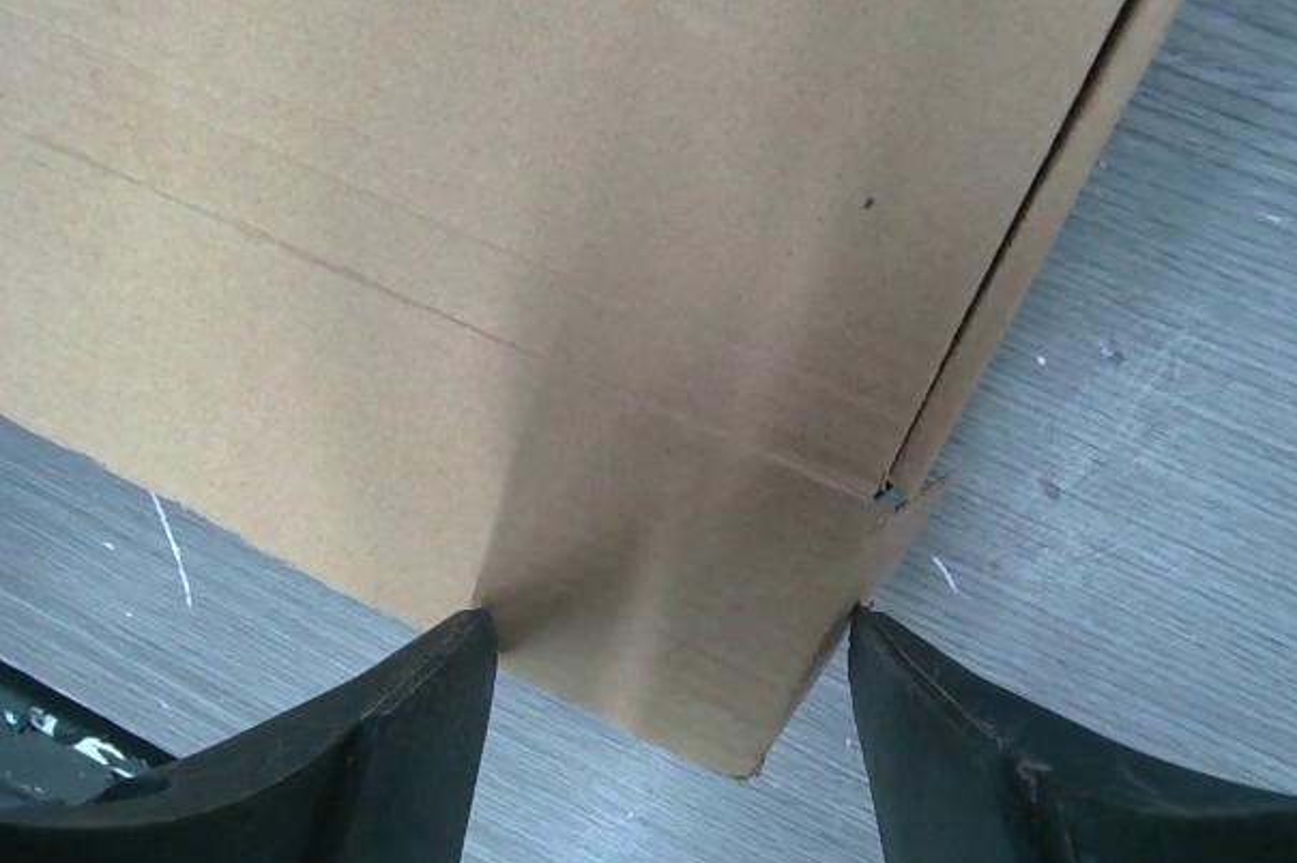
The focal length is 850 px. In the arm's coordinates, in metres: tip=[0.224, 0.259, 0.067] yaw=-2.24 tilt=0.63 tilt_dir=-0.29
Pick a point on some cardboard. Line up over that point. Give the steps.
Cardboard: at (561, 314)
Going straight down, the gripper lands at: (663, 623)
Error right in the image ~ -0.014 m
Error up in the image ~ 0.054 m
Image right, in the arm's axes = (cos(yaw), sin(yaw)) = (cos(-2.24), sin(-2.24)) = (-0.620, -0.784)
Image up, in the arm's axes = (-sin(yaw), cos(yaw)) = (0.784, -0.620)
Move = error right * image right + error up * image up = -0.014 * (-0.620, -0.784) + 0.054 * (0.784, -0.620) = (0.051, -0.023) m
New position = tip + move = (0.224, 0.259) + (0.051, -0.023) = (0.275, 0.236) m
Length of the move = sqrt(0.051**2 + (-0.023)**2) = 0.056 m
Lined up before moving (within 0.02 m)? 0.056 >= 0.02, so no
